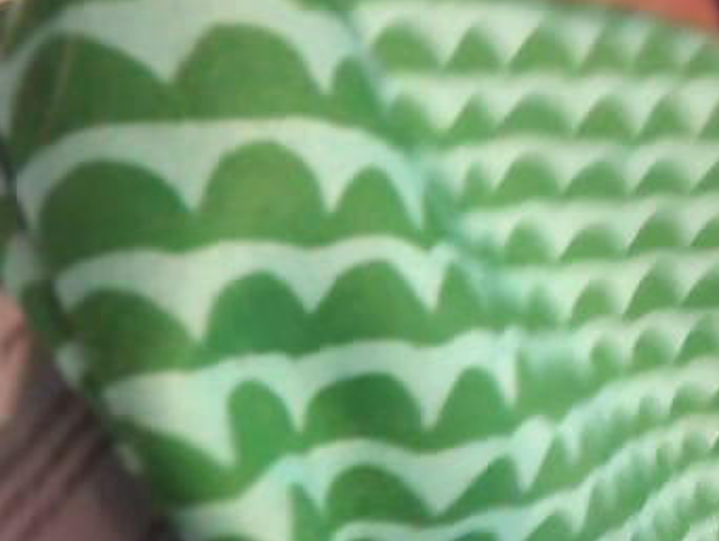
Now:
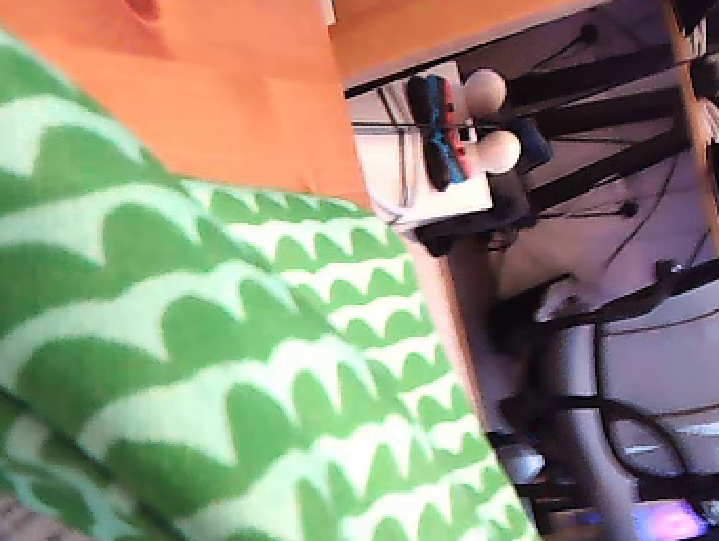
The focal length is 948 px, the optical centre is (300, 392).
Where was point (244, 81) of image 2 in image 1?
out of view
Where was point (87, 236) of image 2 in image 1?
moved
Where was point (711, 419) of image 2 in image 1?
out of view
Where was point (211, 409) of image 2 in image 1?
moved
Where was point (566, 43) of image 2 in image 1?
out of view
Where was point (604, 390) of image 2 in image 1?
out of view
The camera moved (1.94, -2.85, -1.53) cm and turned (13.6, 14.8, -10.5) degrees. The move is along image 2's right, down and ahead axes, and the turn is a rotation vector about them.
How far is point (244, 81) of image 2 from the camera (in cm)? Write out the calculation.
Match in image 1: out of view, so can't triangulate
Depth by eye ≈ 36.8 cm
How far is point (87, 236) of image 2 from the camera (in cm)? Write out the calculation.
Match in image 1: it moved, so can't triangulate
Depth by eye ≈ 11.1 cm
